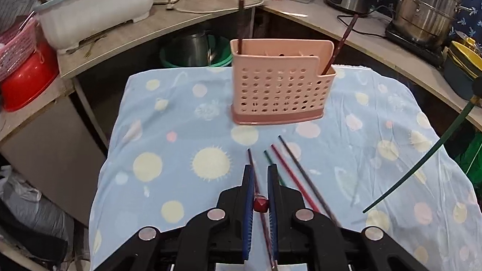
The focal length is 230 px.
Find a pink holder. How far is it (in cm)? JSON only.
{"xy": [282, 87], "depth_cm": 37.8}
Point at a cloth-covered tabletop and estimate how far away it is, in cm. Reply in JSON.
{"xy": [172, 131], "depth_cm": 38.8}
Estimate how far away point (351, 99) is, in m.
0.494
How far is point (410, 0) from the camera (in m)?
0.644
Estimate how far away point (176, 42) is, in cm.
85.3
